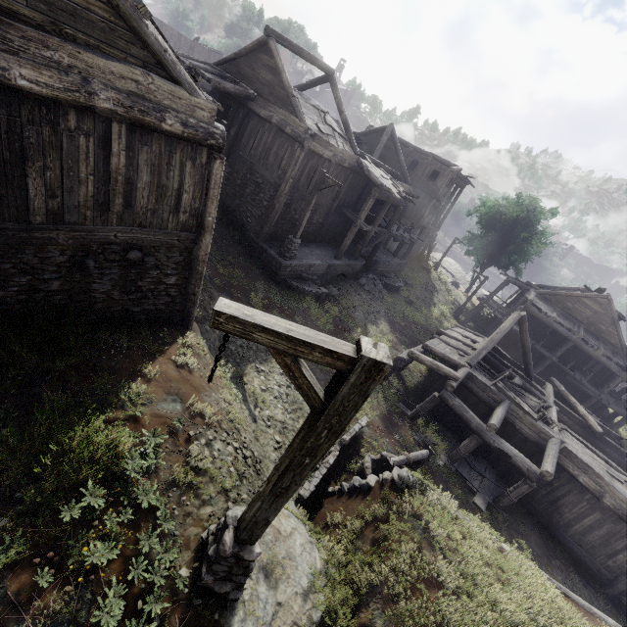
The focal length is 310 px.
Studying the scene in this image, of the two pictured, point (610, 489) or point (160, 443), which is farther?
point (610, 489)

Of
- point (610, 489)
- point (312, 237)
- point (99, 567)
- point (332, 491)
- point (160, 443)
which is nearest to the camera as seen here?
point (99, 567)

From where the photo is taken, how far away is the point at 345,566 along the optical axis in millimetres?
6496

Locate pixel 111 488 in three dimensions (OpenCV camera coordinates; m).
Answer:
(-3.31, 2.86, 5.13)

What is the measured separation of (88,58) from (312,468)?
675cm

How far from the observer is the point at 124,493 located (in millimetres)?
5105

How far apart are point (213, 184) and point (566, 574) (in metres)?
18.7

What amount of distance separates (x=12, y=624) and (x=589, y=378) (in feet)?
113

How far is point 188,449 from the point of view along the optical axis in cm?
616

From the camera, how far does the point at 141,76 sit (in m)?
5.39

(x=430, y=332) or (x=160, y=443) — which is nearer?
(x=160, y=443)

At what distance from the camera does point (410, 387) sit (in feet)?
56.0

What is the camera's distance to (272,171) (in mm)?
16469

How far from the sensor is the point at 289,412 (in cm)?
1127

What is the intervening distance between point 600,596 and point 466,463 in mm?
6335

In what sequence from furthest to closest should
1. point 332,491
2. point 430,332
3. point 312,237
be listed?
1. point 430,332
2. point 312,237
3. point 332,491

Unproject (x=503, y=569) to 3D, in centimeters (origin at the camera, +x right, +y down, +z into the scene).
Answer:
(406, 549, 672)

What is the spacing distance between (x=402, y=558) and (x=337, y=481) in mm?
4161

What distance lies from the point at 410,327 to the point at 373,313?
157 inches

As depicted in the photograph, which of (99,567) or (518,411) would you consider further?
(518,411)

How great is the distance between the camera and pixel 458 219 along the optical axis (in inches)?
3049

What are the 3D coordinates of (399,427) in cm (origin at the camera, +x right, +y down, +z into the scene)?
(383, 510, 1402)

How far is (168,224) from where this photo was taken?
7.30m
